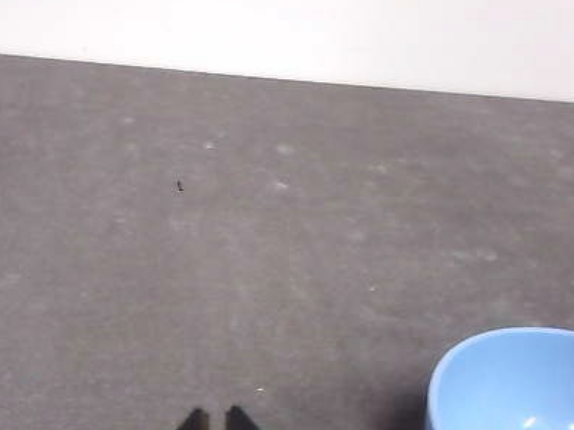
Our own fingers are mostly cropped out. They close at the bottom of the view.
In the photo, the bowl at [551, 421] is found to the right of the gripper.
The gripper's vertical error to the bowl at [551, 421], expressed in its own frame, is 88 mm down.
